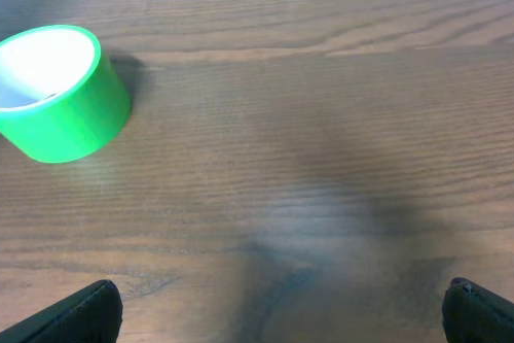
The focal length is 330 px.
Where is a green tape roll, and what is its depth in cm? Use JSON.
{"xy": [42, 87], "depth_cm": 26.5}
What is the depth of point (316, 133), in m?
0.241
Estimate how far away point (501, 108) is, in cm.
24.5
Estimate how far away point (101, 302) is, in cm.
8.7
